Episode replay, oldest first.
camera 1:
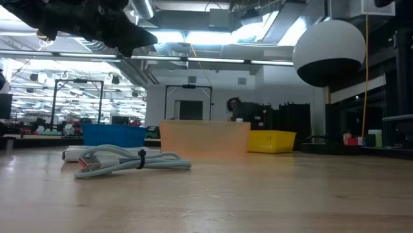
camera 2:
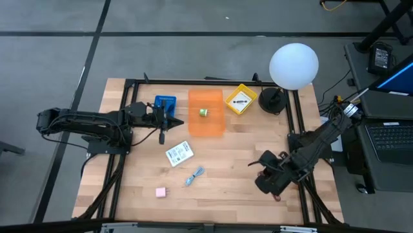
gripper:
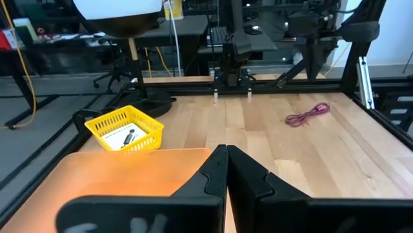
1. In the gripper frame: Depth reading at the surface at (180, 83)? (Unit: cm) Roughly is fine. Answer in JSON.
{"result_cm": 76}
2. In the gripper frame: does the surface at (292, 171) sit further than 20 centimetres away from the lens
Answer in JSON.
{"result": true}
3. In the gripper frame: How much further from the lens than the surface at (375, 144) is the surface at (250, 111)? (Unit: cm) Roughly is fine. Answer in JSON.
{"result_cm": 14}
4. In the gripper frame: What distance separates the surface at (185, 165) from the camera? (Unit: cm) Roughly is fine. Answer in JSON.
{"result_cm": 36}
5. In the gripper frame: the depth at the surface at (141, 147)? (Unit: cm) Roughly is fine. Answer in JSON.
{"result_cm": 41}
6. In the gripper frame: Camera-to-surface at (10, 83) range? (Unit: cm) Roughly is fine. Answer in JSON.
{"result_cm": 326}
